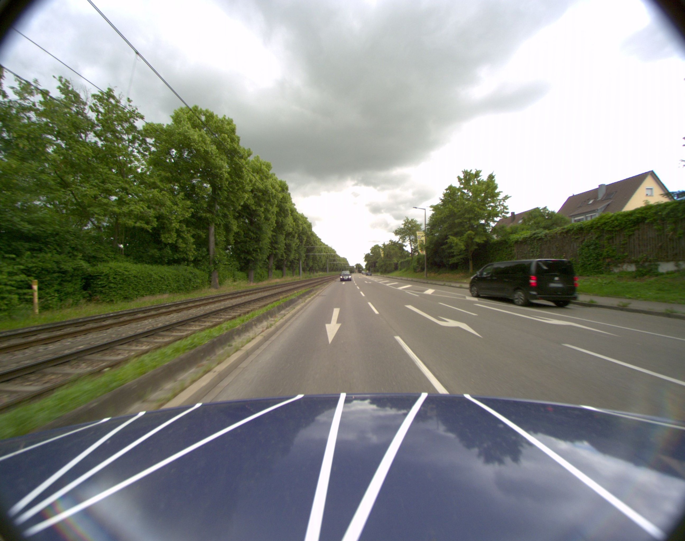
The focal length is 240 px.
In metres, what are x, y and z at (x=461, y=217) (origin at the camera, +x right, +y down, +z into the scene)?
(12.53, -5.91, 25.60)

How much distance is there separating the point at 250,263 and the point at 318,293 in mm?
15134

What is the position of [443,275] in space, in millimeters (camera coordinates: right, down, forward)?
(14352, 379, 34632)

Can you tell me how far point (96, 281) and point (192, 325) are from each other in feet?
27.9

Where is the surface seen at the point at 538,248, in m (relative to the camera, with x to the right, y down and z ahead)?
(15.10, -1.93, 18.66)

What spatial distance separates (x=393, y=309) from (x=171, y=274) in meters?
15.2

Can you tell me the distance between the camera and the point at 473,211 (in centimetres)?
2596

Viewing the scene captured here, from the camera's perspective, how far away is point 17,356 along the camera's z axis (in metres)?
5.60

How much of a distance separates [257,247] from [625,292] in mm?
28651

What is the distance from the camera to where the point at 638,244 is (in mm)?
12357

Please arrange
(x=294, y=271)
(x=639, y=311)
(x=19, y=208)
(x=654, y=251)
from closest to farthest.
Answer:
1. (x=639, y=311)
2. (x=19, y=208)
3. (x=654, y=251)
4. (x=294, y=271)

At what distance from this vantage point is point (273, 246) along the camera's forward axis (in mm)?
36602

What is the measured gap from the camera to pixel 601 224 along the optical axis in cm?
1384

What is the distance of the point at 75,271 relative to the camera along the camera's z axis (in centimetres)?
1157

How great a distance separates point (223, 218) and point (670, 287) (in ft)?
94.3

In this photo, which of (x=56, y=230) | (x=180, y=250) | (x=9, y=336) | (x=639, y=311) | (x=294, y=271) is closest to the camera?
(x=9, y=336)

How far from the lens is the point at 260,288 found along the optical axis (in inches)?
1032

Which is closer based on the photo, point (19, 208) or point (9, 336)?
point (9, 336)

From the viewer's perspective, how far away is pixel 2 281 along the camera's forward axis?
28.7ft

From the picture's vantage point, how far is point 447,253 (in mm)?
31381

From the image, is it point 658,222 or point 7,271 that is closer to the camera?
point 7,271

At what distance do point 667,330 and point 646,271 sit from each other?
8818mm
